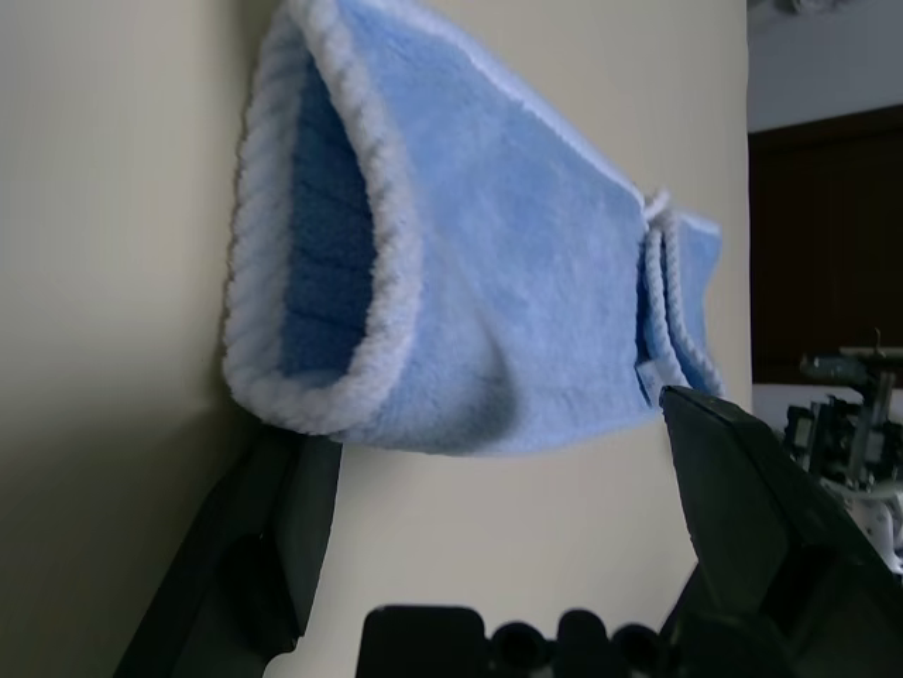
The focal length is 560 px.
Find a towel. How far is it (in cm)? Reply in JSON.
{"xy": [397, 156], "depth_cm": 10.0}
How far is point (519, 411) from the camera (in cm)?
15.0
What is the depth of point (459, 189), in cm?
13.8
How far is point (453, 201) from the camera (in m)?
0.14
